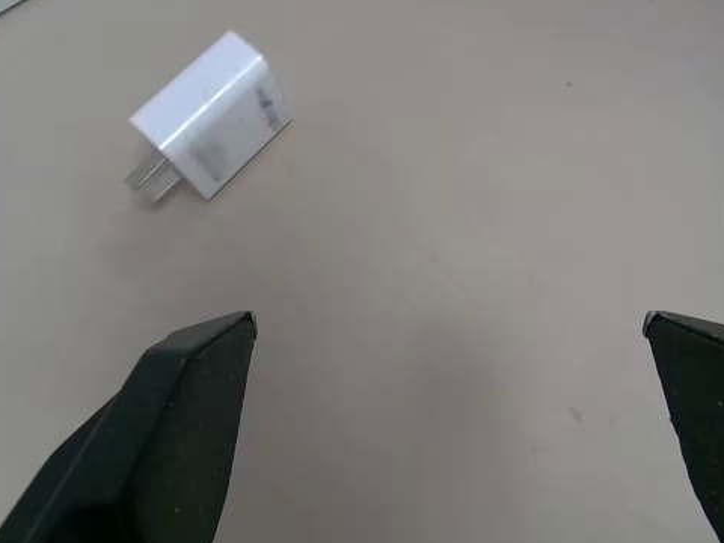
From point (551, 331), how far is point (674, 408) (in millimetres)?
84

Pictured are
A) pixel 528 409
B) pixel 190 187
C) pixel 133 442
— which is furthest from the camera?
pixel 190 187

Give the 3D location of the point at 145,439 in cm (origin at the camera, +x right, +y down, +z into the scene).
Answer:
(-2.3, 1.8, 6.3)

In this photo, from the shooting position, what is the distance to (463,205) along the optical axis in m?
0.195

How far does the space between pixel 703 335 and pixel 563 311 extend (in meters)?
0.095

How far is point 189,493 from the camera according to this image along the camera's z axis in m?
0.072

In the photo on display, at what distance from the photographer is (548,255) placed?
0.185 m

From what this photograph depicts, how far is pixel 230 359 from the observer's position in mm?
91

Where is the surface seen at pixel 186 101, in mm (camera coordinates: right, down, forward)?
(-52, -51, 181)

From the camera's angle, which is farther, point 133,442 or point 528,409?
point 528,409

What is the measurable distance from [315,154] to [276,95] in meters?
0.024

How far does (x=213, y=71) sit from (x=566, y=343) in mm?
133

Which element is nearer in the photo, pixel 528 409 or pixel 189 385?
pixel 189 385

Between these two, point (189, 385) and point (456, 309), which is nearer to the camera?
point (189, 385)

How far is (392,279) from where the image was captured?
0.618 feet

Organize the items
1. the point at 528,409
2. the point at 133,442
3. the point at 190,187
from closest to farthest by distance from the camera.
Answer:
the point at 133,442, the point at 528,409, the point at 190,187

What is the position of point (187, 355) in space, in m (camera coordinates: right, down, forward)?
(-0.022, 0.011, 0.076)

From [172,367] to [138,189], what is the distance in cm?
15.3

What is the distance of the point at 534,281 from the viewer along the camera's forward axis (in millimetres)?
182

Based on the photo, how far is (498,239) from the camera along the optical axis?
0.189 metres

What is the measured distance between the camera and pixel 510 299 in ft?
0.594

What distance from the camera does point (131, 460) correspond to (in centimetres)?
6.1
